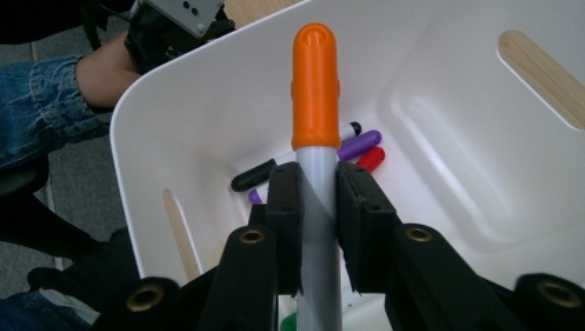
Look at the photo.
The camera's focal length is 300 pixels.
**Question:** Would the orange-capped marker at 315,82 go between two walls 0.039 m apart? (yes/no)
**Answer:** yes

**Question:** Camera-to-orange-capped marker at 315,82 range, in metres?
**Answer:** 0.103

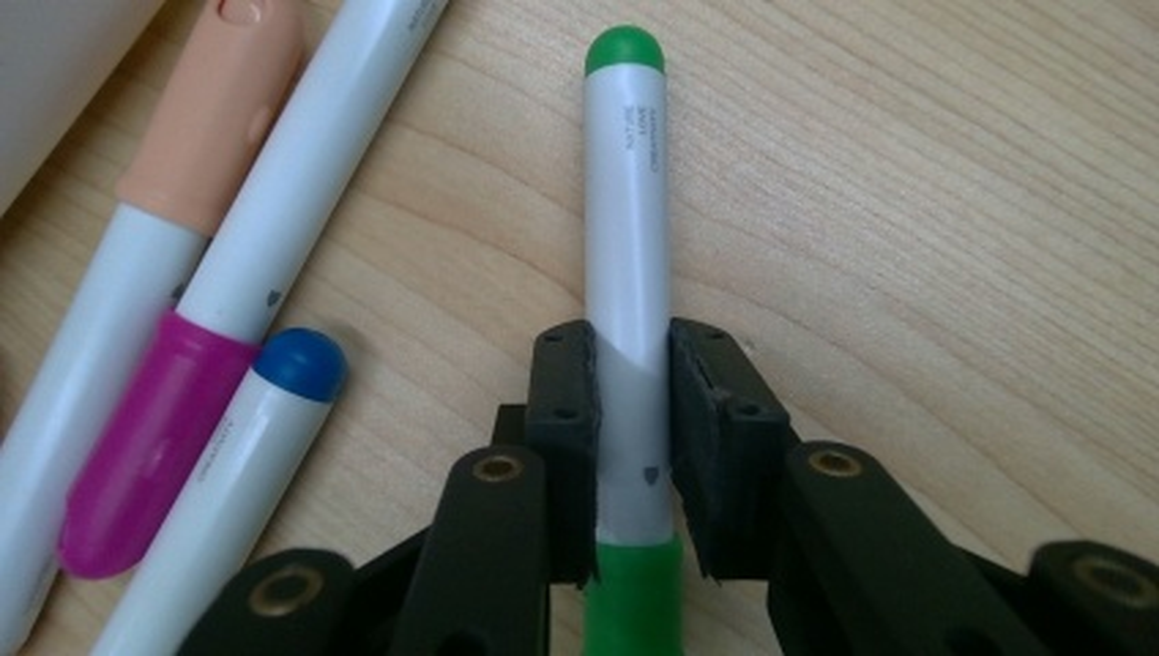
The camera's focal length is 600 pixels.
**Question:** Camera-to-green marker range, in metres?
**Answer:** 0.081

